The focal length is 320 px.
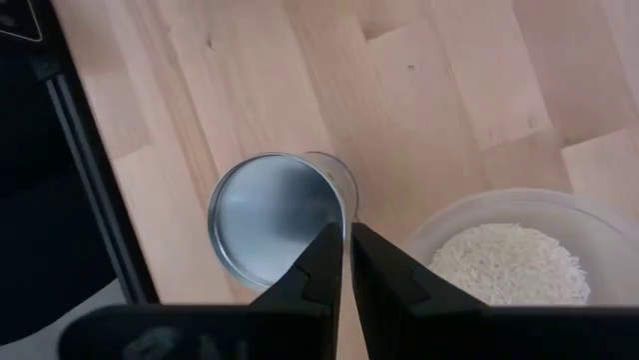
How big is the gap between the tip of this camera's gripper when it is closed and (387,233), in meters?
0.133

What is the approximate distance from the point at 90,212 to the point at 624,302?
1.443 ft

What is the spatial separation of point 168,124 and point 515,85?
0.258 meters

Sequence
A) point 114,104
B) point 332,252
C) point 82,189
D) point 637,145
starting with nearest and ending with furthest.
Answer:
point 332,252, point 637,145, point 114,104, point 82,189

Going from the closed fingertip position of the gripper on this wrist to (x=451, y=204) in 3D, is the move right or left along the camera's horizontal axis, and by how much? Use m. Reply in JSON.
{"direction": "right", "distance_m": 0.081}

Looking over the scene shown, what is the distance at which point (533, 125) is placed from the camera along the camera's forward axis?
0.690ft

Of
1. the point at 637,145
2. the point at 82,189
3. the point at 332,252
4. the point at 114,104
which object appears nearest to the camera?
the point at 332,252

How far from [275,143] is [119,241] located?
16.2cm

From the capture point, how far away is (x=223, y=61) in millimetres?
248

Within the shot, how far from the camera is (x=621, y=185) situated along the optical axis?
0.203 m

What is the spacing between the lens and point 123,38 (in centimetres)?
26.3

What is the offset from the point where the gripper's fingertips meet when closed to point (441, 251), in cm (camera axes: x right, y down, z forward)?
(7.2, 3.0, 10.8)

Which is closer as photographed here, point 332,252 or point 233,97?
point 332,252

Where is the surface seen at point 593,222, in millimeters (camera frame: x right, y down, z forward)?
(178, 28, 208)

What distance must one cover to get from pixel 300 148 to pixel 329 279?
0.602 ft

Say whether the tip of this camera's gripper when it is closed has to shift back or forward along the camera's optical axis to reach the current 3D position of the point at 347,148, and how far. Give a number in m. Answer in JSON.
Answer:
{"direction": "forward", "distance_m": 0.126}

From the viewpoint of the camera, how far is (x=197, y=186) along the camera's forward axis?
261mm

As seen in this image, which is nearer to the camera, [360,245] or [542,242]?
[360,245]

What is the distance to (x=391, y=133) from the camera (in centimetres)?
22.8

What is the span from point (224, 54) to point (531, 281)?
26.8 centimetres

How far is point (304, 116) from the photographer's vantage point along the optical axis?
9.41 inches

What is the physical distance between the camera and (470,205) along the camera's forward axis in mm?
221

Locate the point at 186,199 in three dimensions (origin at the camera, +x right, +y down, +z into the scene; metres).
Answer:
(-0.110, 0.017, 0.264)

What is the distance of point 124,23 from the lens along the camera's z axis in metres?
0.261

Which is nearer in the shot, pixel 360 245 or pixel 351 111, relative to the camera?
pixel 360 245

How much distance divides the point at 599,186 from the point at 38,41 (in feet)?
1.394

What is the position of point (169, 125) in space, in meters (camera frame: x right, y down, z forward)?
(-0.122, -0.044, 0.261)
